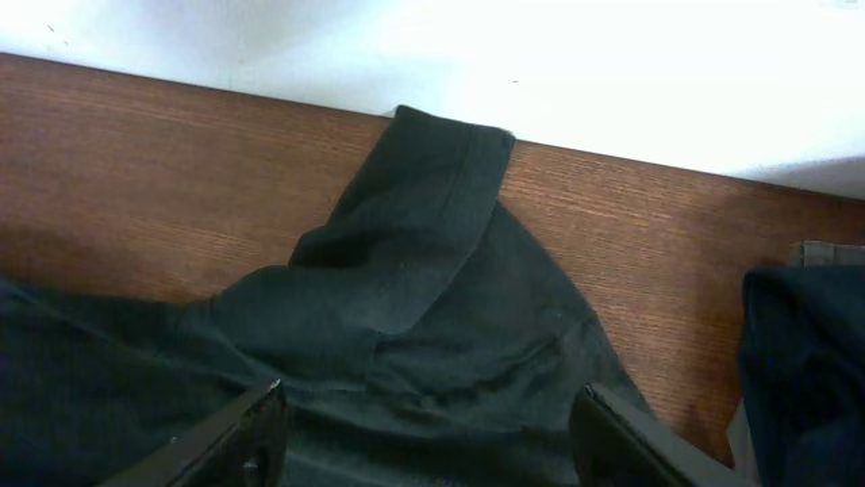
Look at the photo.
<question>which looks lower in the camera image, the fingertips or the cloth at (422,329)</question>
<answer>the fingertips</answer>
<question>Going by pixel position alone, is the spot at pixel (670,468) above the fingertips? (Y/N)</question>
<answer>N</answer>
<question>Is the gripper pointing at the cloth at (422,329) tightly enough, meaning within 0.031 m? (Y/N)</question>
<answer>N</answer>
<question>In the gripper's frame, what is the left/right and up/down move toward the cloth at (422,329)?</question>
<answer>left: 0.004 m; down: 0.063 m</answer>
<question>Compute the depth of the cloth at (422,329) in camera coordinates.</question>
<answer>roughly 0.225 m</answer>
